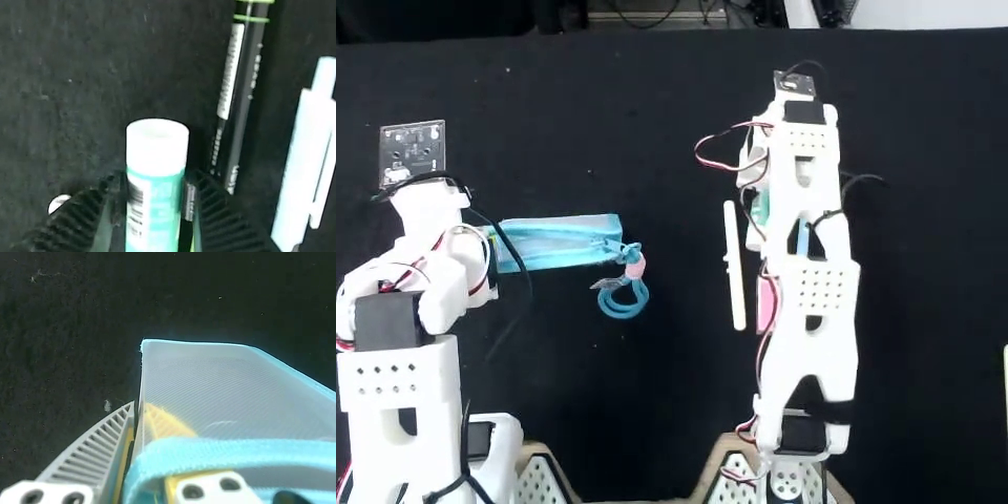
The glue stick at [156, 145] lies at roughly 11 centimeters from the camera.
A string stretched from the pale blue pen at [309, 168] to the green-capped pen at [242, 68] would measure 4 centimeters.
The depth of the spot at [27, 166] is 13 centimeters.
